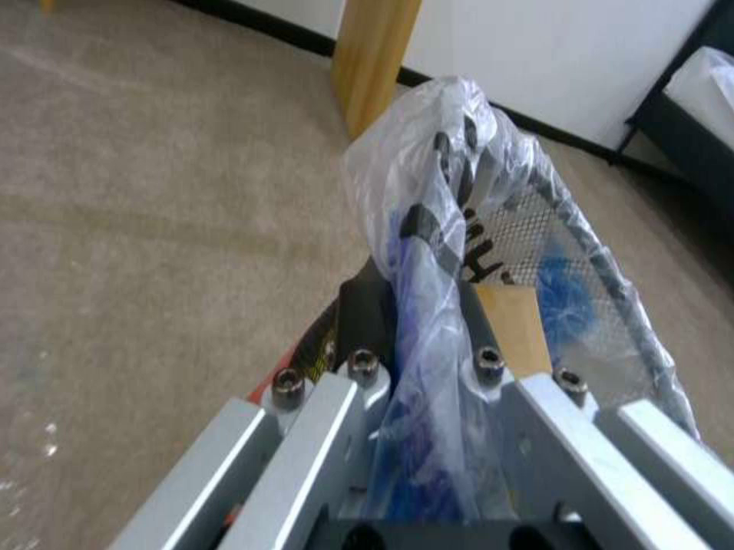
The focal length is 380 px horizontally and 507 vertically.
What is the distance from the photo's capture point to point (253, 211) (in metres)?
0.739

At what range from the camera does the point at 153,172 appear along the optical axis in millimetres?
692

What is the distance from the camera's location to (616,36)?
1587 millimetres

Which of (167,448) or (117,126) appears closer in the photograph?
(167,448)

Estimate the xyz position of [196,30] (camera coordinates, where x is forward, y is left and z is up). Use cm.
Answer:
(104.7, 48.5, 52.2)

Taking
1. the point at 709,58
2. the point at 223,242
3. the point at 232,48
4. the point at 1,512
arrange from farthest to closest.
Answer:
the point at 709,58, the point at 232,48, the point at 223,242, the point at 1,512

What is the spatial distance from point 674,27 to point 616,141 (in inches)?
16.98

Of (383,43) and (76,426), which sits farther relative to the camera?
(383,43)

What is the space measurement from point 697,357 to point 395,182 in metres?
1.465

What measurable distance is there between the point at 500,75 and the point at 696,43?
98.4 centimetres

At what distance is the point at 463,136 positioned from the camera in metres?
0.135

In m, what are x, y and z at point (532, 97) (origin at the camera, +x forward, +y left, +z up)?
(1.647, -0.735, 0.591)

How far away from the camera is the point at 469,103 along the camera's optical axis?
0.142 meters

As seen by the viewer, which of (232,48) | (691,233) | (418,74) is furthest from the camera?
(691,233)

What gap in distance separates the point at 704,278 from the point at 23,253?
2.187m

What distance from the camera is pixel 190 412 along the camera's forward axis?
486 mm

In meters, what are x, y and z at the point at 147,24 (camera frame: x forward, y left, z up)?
(0.962, 0.575, 0.491)

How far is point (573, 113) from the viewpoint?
1.764m

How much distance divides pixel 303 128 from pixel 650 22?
1.610 m

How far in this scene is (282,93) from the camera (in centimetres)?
103.9

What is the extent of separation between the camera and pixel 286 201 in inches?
31.34

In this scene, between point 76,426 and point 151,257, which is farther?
point 151,257

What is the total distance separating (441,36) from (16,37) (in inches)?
47.51
